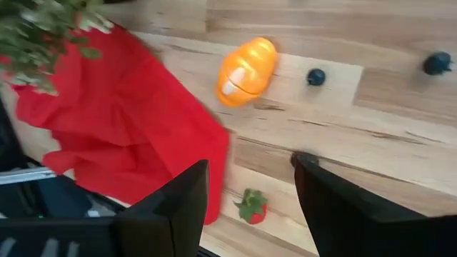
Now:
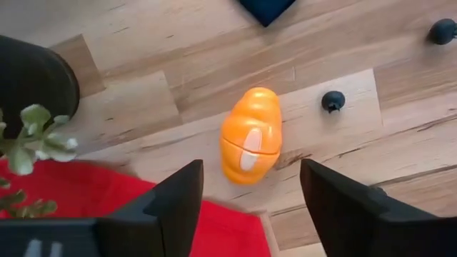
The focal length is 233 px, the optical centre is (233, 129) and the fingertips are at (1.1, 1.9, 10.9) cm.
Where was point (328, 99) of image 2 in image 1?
[311, 74]
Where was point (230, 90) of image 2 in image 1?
[247, 31]
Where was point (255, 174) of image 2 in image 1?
[234, 102]
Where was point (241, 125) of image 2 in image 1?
[235, 61]
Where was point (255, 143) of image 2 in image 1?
[238, 79]
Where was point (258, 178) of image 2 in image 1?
[237, 107]
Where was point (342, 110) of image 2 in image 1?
[322, 89]
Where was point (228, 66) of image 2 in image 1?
[254, 10]
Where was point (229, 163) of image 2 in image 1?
[218, 84]
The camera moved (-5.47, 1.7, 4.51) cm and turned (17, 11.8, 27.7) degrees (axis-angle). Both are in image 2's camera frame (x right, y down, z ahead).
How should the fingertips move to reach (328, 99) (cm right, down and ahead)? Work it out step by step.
Same point in image 1: (311, 74)
Lens distortion: small
Corrected for the turn = (311, 74) rotated by (-17, -11.8, -27.7) degrees = (244, 126)
Parallax in x = 244 - 328 = -84 px
Pixels from centre = 244 - 233 = 11 px
Depth = (focal length · move right - pixels from centre · move ahead) / parallax = (233 · (-5.47) - 11 · 4.51) / (-84) = (-1274.51 - 49.61) / (-84) = -1324.12 / (-84) = 15.8 cm
Right of the camera = (x - centre x) · depth / focal length = (328 - 233) · 15.8 / 233 = 6.4 cm
Down from the camera = (y - centre y) · depth / focal length = (99 - 129) · 15.8 / 233 = -2.0 cm
Offset = (right, down, depth) - fingertips = (6.4, -2.0, 15.8) - (1.1, 1.9, 10.9) = (5.3, -3.9, 4.9) cm
Between the fingers? no
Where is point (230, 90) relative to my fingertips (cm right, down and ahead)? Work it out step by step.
Same point in image 1: (247, 31)
Lens distortion: small
Corrected for the turn = (247, 31) rotated by (-17, -11.8, -27.7) degrees = (172, 117)
Parallax in x = 172 - 230 = -58 px
Pixels from centre = 172 - 233 = -61 px
Depth = (focal length · move right - pixels from centre · move ahead) / parallax = (233 · (-5.47) - (-61) · 4.51) / (-58) = (-1274.51 - (-275.11)) / (-58) = -999.4 / (-58) = 17.2 cm
Right of the camera = (x - centre x) · depth / focal length = (230 - 233) · 17.2 / 233 = -0.2 cm
Down from the camera = (y - centre y) · depth / focal length = (90 - 129) · 17.2 / 233 = -2.9 cm
Offset = (right, down, depth) - fingertips = (-0.2, -2.9, 17.2) - (1.1, 1.9, 10.9) = (-1.3, -4.8, 6.3) cm
Between the fingers? no
